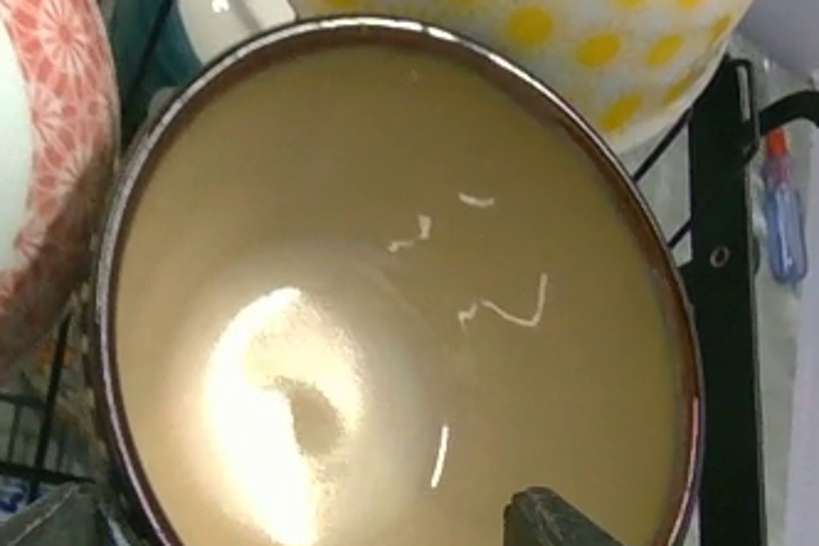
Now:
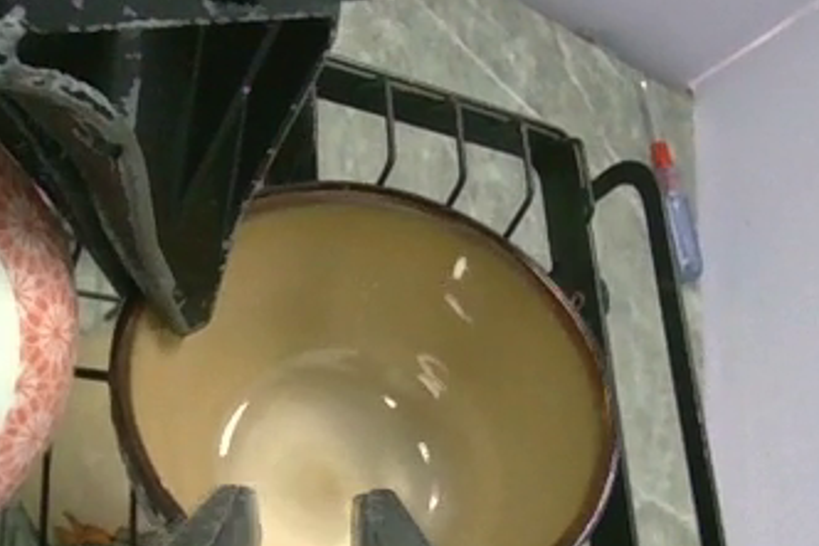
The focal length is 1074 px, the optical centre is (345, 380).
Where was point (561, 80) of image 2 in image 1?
hidden
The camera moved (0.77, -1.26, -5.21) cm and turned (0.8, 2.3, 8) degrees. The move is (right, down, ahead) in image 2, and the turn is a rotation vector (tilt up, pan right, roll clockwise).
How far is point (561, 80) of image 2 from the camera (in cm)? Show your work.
Match in image 1: hidden, so can't triangulate
Estimated depth: about 74.6 cm
